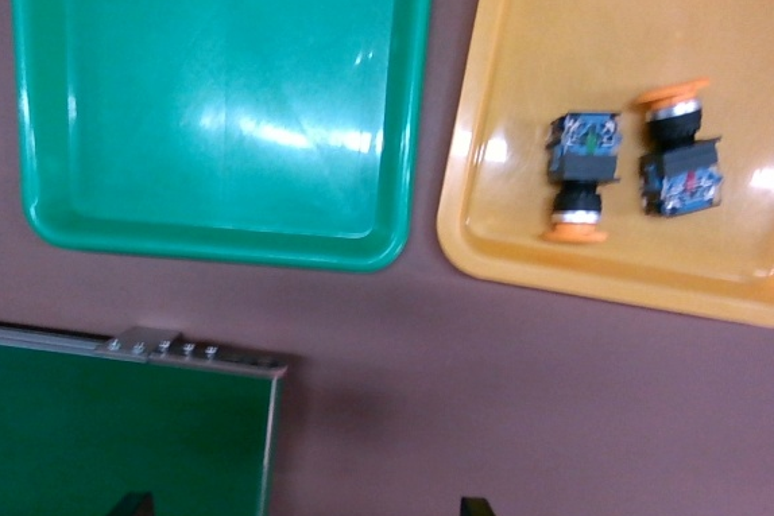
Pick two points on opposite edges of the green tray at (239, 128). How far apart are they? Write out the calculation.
Real span ≈ 25.2 cm
Edges: (20, 132), (417, 132)
Span in the image = 417 - 20 = 397 px
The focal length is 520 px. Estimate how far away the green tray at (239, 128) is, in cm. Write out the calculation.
Depth = focal length × real span / span in the image = 520 × 25.2 / 397 = 33.0 cm
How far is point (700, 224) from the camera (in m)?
0.353
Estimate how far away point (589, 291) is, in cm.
34.2
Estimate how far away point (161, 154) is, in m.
0.352
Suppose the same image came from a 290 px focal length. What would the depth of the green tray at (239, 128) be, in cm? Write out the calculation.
Depth = focal length × real span / span in the image = 290 × 25.2 / 397 = 18.4 cm
